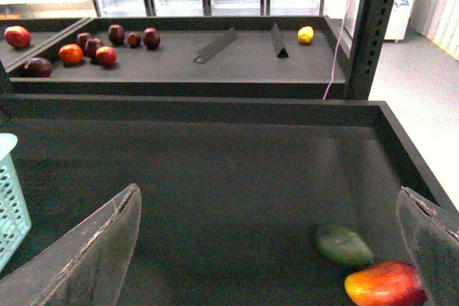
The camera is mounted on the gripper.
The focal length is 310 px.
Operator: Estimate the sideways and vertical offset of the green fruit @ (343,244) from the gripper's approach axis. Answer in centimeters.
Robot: Right: 15.0cm and down: 33.4cm
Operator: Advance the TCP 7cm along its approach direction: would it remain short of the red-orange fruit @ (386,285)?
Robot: Yep
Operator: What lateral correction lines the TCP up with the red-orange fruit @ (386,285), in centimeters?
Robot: Right: 19.1cm
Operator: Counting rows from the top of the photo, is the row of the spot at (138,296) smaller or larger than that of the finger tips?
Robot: Larger
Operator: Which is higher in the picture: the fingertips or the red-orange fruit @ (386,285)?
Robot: The fingertips
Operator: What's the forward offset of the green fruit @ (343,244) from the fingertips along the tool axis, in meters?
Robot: Approx. 0.255m
